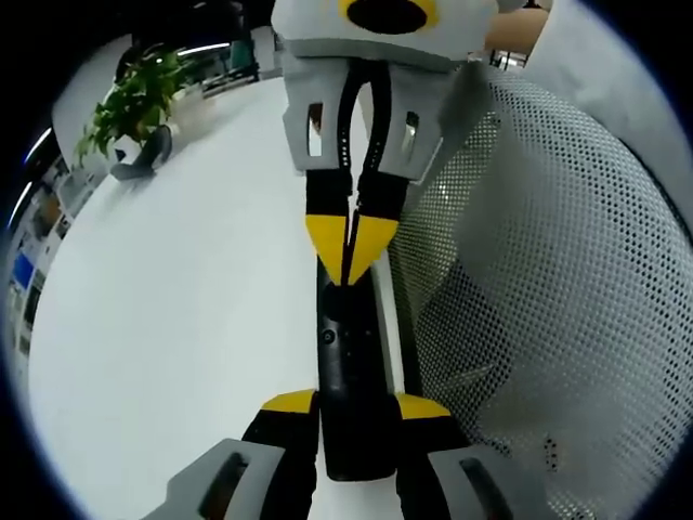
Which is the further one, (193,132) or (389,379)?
(193,132)

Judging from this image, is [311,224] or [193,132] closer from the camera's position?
[311,224]

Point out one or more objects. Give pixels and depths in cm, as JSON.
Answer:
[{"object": "white table", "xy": [174, 326], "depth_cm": 14.6}, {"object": "black remote control", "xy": [348, 378], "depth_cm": 11.9}]

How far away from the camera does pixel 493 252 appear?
140mm

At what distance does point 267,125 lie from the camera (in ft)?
1.162

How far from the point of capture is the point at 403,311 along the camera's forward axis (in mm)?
180

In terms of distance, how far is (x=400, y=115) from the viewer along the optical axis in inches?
3.60

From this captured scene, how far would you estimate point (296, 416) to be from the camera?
0.257ft

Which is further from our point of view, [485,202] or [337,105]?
[485,202]

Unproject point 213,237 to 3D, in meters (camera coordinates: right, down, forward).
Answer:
(-0.146, -0.040, 0.196)

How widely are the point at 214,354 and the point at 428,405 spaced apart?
146mm

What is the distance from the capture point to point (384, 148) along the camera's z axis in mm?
102

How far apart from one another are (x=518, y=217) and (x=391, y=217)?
0.289 ft

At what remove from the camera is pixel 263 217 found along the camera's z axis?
208 mm

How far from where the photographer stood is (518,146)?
11.3 cm

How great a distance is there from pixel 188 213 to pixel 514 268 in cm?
33.4

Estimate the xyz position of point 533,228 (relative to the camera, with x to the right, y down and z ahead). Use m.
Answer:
(0.112, -0.031, 0.112)

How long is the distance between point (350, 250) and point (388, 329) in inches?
2.19
